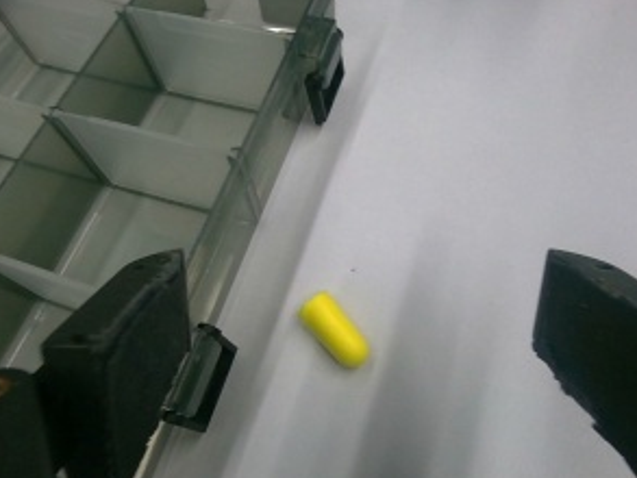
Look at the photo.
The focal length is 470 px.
> The point at (214, 374) — depth?
0.133 m
> The point at (561, 300) — depth?
0.085 m
> Does the camera see the point at (290, 190) from a shorter distance than the point at (153, 392)? (Y/N)
N
